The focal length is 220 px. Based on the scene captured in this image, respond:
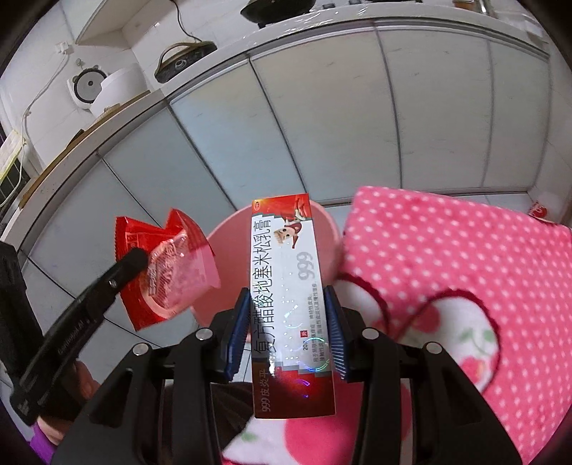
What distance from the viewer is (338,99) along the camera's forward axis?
57.9cm

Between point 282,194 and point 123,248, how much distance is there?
841mm

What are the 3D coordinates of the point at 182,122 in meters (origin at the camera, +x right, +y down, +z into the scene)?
(-0.417, -0.453, 0.723)

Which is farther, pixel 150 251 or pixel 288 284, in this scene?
pixel 150 251

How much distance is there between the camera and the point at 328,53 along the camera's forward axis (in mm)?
465

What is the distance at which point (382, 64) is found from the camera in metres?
0.45

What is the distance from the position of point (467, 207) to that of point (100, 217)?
781mm

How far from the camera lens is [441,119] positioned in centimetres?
51.8

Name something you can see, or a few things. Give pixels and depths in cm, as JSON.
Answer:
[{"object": "red-and-white ointment carton", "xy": [287, 286], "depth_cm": 11.4}]

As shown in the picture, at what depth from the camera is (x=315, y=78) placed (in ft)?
1.77

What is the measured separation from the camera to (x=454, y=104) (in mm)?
459

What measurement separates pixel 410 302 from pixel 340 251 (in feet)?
0.31

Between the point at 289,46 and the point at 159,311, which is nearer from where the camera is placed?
the point at 159,311

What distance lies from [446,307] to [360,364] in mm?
158

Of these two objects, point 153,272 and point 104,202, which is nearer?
point 153,272

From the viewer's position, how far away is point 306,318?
103mm

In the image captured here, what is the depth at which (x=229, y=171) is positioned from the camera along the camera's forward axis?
89.7 centimetres

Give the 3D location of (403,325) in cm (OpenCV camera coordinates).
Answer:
(10.6, 8.1, 16.7)
